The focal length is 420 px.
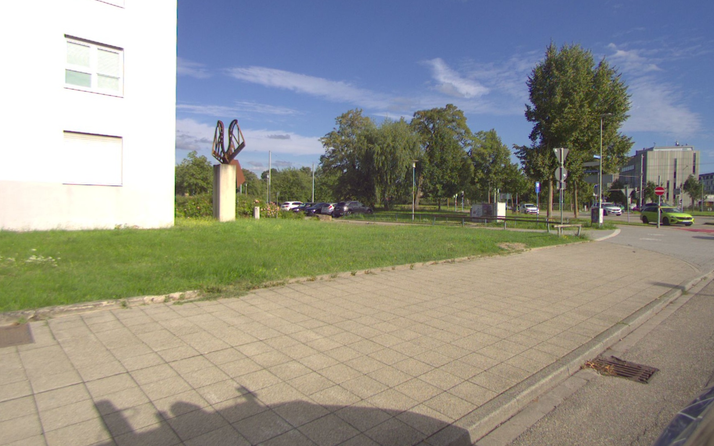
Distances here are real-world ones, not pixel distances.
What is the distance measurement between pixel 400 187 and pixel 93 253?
4128cm

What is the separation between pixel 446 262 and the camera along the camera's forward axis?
9.26 m

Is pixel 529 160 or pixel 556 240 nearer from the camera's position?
pixel 556 240

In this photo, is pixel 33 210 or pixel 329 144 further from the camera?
pixel 329 144

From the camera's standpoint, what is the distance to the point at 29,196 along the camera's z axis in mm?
11568

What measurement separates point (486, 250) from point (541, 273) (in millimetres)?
2556

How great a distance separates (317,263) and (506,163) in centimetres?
5225

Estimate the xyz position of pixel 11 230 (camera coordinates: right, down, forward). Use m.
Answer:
(-8.85, 0.20, 10.68)

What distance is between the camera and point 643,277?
8326 mm

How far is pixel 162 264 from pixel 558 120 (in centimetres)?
2634

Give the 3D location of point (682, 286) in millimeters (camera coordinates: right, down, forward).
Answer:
(5919, 1102, 7622)

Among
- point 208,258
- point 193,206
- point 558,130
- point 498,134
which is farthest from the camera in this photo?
point 498,134

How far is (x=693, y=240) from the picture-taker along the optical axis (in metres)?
17.3

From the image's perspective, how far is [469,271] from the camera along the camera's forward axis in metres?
8.46

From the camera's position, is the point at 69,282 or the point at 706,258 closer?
the point at 69,282

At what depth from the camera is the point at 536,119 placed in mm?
29723

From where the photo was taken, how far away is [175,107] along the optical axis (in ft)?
46.1

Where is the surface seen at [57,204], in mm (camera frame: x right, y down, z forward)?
(-8647, -520, 12005)

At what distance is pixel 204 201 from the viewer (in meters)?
24.3

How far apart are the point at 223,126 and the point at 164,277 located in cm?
1303

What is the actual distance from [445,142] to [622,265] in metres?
37.1

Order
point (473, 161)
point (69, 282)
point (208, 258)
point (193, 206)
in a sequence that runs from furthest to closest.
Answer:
point (473, 161) > point (193, 206) > point (208, 258) > point (69, 282)

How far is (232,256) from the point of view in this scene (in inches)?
317
